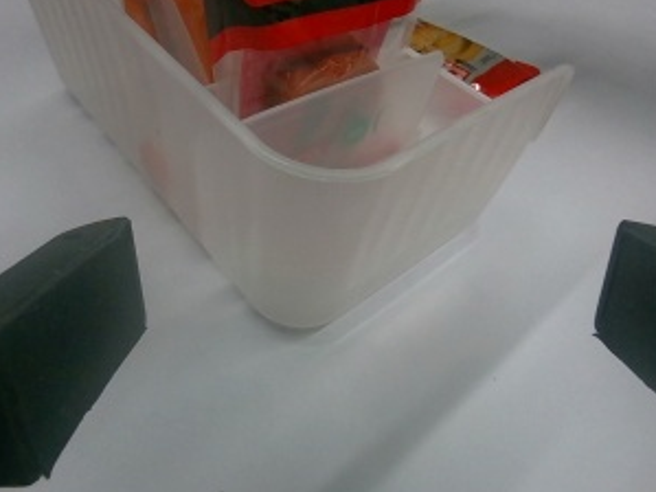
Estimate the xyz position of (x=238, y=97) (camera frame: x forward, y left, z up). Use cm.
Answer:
(17.4, 3.3, 5.4)

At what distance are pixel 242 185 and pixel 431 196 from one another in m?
0.06

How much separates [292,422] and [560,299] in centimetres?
13.5

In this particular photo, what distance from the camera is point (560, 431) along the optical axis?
174 millimetres

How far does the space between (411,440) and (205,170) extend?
115 millimetres

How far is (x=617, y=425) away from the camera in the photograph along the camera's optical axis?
0.18 metres

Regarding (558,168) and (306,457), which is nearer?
(306,457)

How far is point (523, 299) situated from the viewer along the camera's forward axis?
0.21 m

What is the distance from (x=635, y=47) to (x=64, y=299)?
0.50 m

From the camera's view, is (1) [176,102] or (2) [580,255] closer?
(1) [176,102]

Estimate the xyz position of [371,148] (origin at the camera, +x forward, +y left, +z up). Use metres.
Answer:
(0.238, -0.022, 0.049)

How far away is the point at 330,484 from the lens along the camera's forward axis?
6.01 inches

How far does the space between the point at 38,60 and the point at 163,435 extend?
25.0 cm

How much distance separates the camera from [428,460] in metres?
0.16

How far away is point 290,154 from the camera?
7.72 inches

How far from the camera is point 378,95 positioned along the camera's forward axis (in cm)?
20.9

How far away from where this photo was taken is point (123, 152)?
23.3 centimetres

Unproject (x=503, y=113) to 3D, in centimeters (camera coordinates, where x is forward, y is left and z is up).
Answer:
(14.7, -5.5, 4.1)

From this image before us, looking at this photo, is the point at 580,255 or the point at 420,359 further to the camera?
the point at 580,255

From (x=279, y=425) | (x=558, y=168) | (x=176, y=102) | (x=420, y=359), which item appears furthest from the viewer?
(x=558, y=168)

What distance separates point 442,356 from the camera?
189mm

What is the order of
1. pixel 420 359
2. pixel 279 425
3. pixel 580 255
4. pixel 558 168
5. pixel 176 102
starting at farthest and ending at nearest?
pixel 558 168 > pixel 580 255 > pixel 420 359 > pixel 279 425 > pixel 176 102

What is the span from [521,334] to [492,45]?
0.27m
